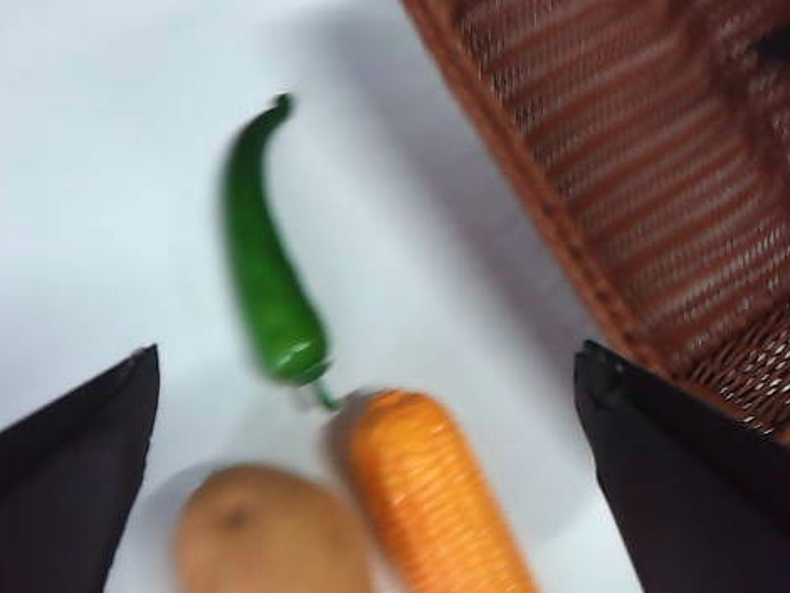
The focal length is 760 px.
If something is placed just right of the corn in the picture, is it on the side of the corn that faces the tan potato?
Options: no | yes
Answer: no
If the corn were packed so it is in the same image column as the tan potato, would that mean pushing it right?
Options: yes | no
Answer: no
